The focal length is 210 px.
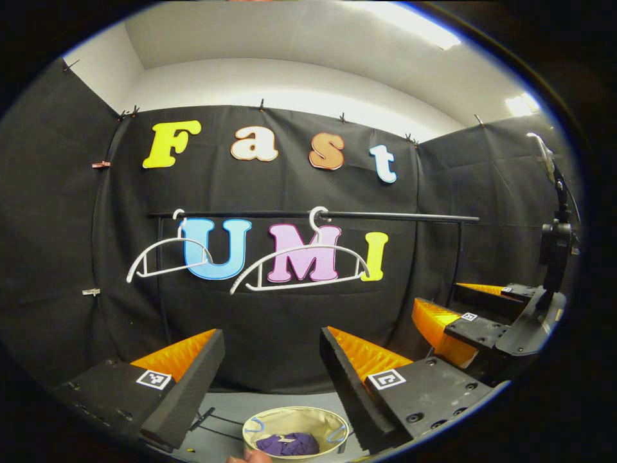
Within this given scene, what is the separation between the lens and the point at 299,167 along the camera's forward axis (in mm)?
1027

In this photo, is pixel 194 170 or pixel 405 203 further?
pixel 405 203

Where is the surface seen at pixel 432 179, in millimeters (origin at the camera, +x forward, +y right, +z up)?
(1144, 842, 385)

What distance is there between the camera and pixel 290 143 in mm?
1021

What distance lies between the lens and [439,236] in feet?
3.542

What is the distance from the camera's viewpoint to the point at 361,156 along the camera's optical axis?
1141 millimetres

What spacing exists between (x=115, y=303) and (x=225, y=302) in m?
0.645

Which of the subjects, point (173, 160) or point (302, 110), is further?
point (302, 110)

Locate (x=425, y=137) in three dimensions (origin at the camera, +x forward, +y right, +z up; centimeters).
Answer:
(141.3, 107.9, 91.8)

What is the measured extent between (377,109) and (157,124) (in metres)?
1.544

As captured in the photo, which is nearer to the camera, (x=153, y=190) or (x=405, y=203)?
(x=153, y=190)

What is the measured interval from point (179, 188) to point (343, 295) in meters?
1.036

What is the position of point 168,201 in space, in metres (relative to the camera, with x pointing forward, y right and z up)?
(0.802, -0.655, 0.168)

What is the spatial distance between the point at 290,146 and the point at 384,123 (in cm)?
84.1

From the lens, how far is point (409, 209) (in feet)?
3.976

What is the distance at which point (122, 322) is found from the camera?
0.656 metres

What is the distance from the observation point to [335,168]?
1.092m

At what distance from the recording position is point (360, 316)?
1.073 metres

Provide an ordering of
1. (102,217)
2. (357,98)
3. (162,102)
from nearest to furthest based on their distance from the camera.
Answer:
(102,217) < (162,102) < (357,98)

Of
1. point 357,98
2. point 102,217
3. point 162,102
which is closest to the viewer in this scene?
point 102,217

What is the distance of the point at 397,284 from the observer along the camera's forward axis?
1168 mm

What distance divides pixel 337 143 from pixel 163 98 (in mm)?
1182

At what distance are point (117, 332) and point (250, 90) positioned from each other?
1919 mm
